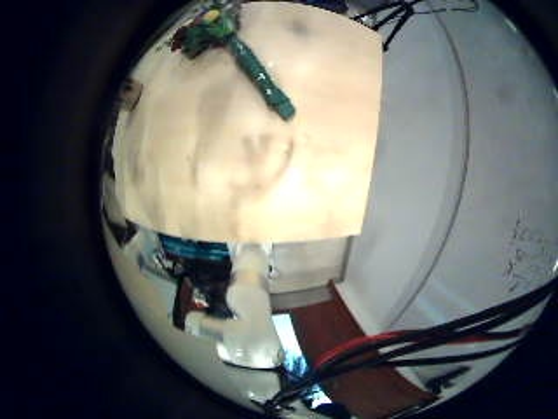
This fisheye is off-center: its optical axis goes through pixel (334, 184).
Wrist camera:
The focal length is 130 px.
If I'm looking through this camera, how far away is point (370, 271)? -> 1.013 m
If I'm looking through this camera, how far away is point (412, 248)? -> 0.684 m
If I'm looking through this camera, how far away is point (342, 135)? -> 0.337 m
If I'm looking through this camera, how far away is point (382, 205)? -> 0.939 m
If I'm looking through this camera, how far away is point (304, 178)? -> 0.319 m
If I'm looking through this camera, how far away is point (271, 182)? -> 0.287 m
